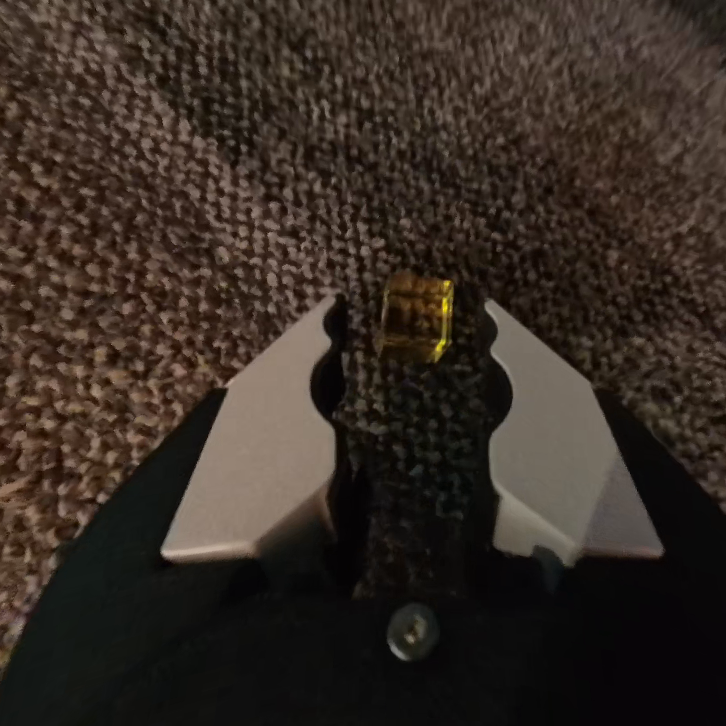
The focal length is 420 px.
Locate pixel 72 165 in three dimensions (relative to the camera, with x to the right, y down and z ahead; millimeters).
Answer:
(-112, -80, 182)

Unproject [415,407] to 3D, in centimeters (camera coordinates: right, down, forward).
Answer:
(2.3, 1.7, 16.1)

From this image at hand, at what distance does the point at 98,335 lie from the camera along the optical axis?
0.535 feet

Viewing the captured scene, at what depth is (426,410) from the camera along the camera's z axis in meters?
0.161

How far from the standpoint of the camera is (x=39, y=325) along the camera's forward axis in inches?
6.42

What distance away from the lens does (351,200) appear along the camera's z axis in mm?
186

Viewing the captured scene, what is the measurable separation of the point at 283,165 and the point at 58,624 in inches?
6.95

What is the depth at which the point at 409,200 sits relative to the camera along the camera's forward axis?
0.617 ft

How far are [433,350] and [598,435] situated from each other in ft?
0.262

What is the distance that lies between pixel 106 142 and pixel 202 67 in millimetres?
57

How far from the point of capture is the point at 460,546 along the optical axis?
148mm

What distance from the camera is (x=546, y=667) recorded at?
0.046 meters

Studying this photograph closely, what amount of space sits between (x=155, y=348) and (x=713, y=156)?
0.299 m

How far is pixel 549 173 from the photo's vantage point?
19.8 centimetres

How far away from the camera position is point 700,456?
0.525ft

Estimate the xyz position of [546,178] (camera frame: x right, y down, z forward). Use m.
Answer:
(0.095, -0.094, 0.197)
